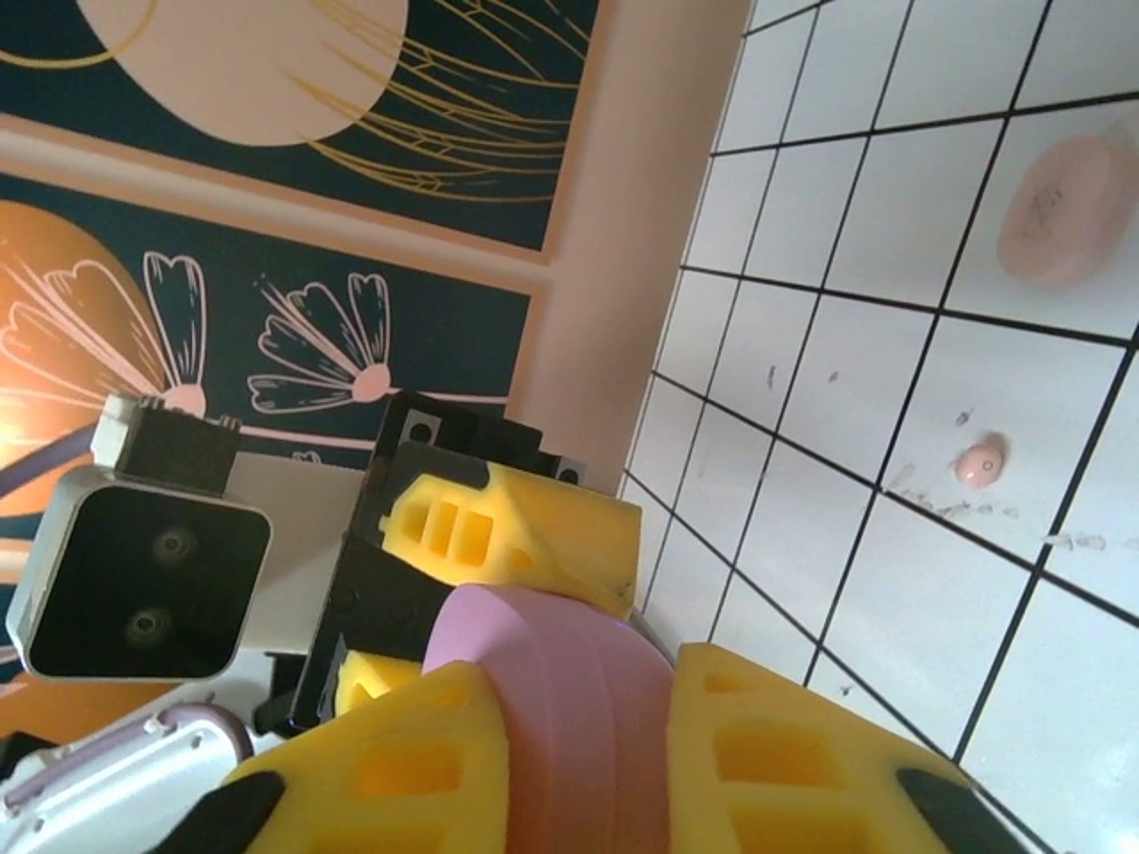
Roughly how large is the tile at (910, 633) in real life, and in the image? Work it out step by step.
Actual size ≈ 9.3 cm
Edges: (884, 696), (954, 534)
Apparent size = √((954 - 884)² + (696 - 534)²) = 176 px
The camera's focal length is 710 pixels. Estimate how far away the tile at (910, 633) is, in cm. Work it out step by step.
Depth = focal length × actual size / apparent size = 710 × 9.3 / 176 = 37.5 cm
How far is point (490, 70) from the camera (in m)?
0.629
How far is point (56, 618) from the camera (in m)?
0.137
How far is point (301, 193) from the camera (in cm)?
61.1
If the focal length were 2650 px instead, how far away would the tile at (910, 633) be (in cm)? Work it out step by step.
Depth = focal length × actual size / apparent size = 2650 × 9.3 / 176 = 140.0 cm
